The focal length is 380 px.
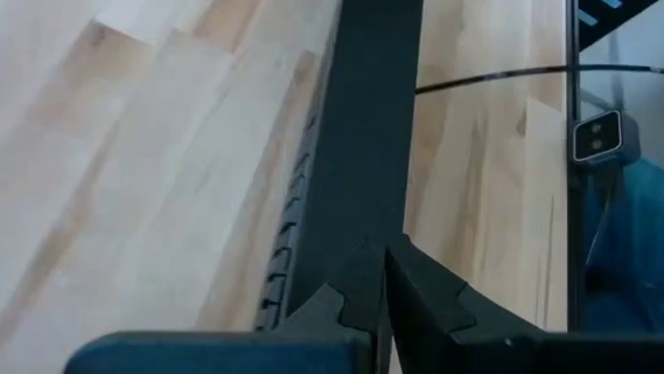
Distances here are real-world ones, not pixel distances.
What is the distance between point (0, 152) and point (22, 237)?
5.0 centimetres

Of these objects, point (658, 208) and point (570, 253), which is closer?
point (570, 253)

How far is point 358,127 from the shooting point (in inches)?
7.05

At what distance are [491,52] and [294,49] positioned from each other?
21.1 centimetres

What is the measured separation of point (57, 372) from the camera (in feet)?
0.628

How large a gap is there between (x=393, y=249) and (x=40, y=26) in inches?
10.61

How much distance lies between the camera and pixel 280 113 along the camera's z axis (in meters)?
0.276

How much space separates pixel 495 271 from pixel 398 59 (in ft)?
0.625

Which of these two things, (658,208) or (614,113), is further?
(658,208)

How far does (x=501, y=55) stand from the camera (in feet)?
1.248

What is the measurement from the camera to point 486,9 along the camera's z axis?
395mm

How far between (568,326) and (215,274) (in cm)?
28.5

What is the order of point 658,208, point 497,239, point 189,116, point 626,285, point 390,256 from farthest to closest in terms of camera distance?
point 658,208 → point 626,285 → point 497,239 → point 189,116 → point 390,256

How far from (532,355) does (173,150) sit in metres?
0.243

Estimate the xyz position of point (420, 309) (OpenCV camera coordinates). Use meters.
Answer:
(0.016, 0.022, 0.068)

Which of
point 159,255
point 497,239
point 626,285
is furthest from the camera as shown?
point 626,285

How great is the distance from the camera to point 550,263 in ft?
1.049

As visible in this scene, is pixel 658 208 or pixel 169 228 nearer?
pixel 169 228

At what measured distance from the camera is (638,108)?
67.39 inches

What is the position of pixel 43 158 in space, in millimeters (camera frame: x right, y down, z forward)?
(-162, -16, 217)

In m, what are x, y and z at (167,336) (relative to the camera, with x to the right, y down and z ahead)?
(-0.016, 0.014, 0.036)

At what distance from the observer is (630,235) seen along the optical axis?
1.868 ft

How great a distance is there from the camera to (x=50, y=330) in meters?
0.195
